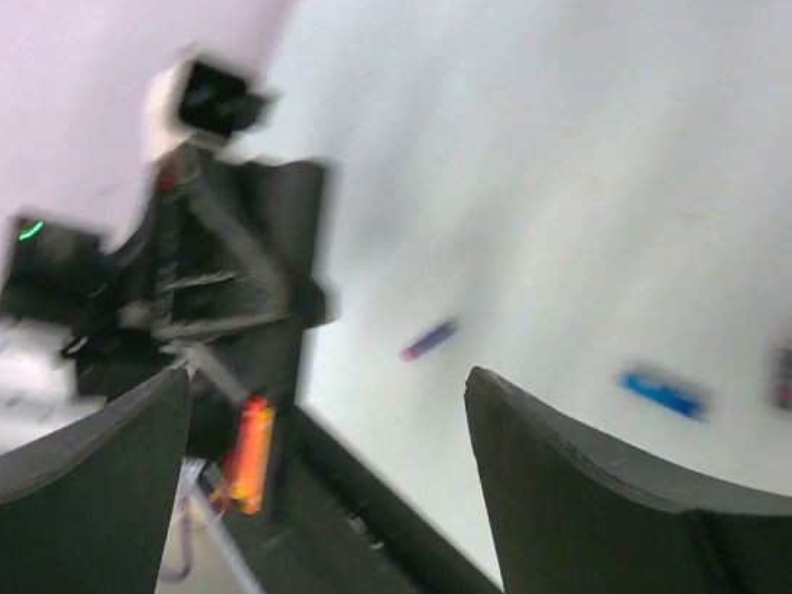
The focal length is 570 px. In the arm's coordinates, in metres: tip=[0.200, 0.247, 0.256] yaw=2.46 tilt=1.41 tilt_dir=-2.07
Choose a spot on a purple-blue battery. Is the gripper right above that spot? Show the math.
Purple-blue battery: at (431, 340)
Spot straight below the gripper: (666, 476)
Gap right in the image ≈ -0.133 m
Gap up in the image ≈ 0.113 m
Image right, in the arm's axes = (cos(yaw), sin(yaw)) = (cos(2.46), sin(2.46)) = (-0.777, 0.630)
Image up, in the arm's axes = (-sin(yaw), cos(yaw)) = (-0.630, -0.777)
Move = gap right × image right + gap up × image up = -0.133 × (-0.777, 0.630) + 0.113 × (-0.630, -0.777) = (0.032, -0.172) m
Target = tip + move = (0.200, 0.247) + (0.032, -0.172) = (0.232, 0.075) m
Length of the move = √(0.032² + (-0.172)²) = 0.175 m
Lined up (within 0.02 m)? 0.175 ≥ 0.02, so no
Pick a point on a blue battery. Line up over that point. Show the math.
Blue battery: at (664, 391)
Spot straight below the gripper: (666, 476)
Gap right in the image ≈ 0.012 m
Gap up in the image ≈ 0.041 m
Image right, in the arm's axes = (cos(yaw), sin(yaw)) = (cos(2.46), sin(2.46)) = (-0.777, 0.630)
Image up, in the arm's axes = (-sin(yaw), cos(yaw)) = (-0.630, -0.777)
Move = gap right × image right + gap up × image up = 0.012 × (-0.777, 0.630) + 0.041 × (-0.630, -0.777) = (-0.035, -0.024) m
Target = tip + move = (0.200, 0.247) + (-0.035, -0.024) = (0.165, 0.223) m
Length of the move = √((-0.035)² + (-0.024)²) = 0.042 m
Already lined up (within 0.02 m)? 0.042 ≥ 0.02, so no
